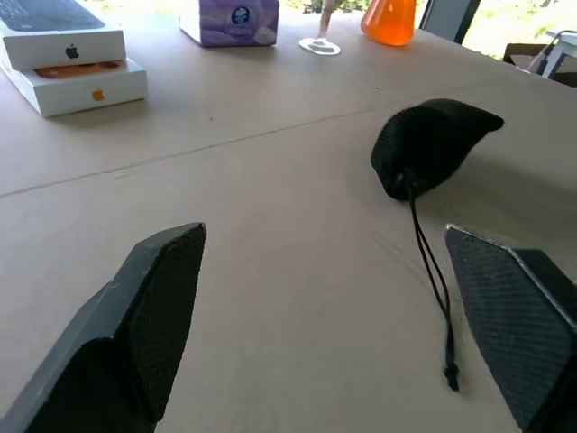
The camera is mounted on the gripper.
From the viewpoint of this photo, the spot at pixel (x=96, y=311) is 6.2 cm away.
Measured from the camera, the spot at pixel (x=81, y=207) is 23.0 cm away.
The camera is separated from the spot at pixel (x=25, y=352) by 15.9 cm.
